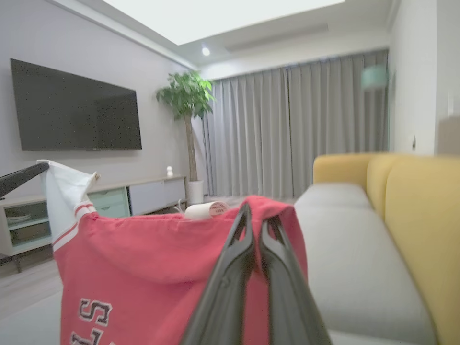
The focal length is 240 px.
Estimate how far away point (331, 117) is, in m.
3.450
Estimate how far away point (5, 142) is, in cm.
172.3
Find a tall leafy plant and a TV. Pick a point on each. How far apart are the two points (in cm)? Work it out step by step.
Tall leafy plant: pixel (185, 96), depth ≈ 329.4 cm
TV: pixel (72, 107), depth ≈ 213.6 cm
Offset across the image ≈ 90.1 cm
Depth offset = 329.4 - 213.6 = 115.8 cm
Straight-line distance = sqrt(offset across the image^2 + depth offset^2) = sqrt(90.1^2 + 115.8^2) = 146.7 cm
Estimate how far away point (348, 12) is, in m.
2.736
